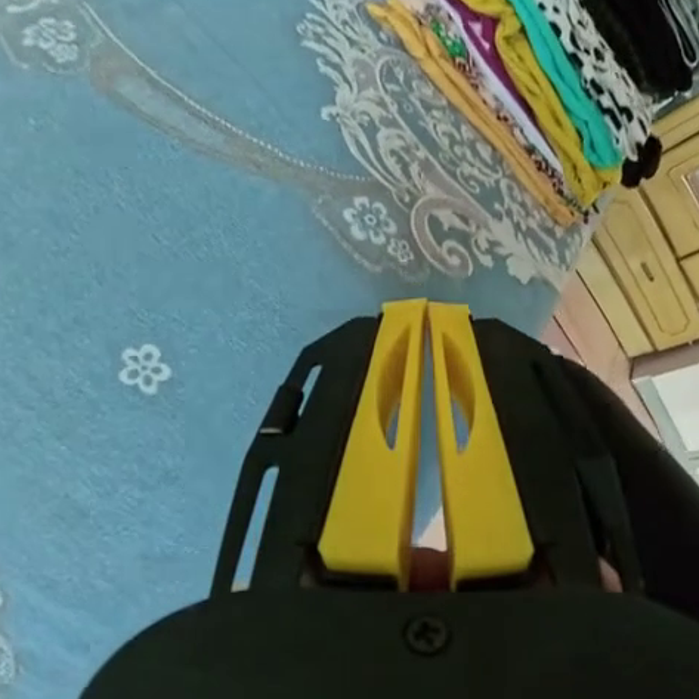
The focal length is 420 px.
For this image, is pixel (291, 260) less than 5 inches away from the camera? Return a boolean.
False
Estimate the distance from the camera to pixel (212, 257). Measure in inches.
About 10.0 inches.
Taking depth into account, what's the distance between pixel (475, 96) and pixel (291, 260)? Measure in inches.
About 13.8 inches.
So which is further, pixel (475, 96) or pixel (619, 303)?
Pixel (619, 303).
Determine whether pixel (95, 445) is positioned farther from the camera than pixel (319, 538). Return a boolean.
True
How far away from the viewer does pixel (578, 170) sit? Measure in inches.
About 16.4 inches.
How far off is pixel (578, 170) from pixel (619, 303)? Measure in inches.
About 68.8 inches.
